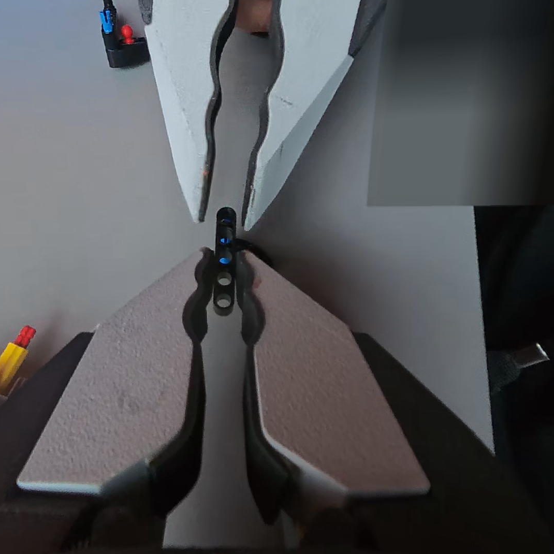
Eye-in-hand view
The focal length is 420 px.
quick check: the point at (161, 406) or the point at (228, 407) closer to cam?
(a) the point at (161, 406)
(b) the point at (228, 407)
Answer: (a)
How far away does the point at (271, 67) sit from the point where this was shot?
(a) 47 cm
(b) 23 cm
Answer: (b)
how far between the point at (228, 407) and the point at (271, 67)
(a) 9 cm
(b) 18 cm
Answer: (b)
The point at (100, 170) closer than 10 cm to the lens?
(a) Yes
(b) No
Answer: (b)
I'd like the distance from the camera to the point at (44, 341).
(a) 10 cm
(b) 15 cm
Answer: (b)
